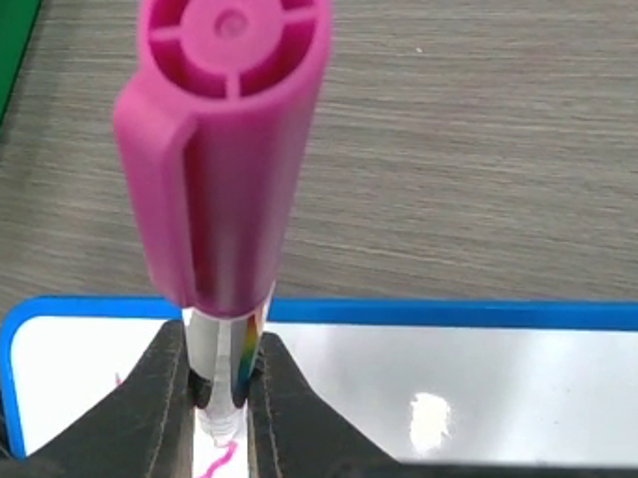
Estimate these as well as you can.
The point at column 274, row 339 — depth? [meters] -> Approx. 0.137 m
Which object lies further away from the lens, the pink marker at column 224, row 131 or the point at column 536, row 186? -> The point at column 536, row 186
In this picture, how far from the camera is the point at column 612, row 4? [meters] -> Approx. 0.341 m
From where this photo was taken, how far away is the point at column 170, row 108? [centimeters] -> Approx. 4.9 cm
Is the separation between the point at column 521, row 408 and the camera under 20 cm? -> Yes
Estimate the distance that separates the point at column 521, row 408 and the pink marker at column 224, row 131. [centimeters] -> Approx. 13.7 cm
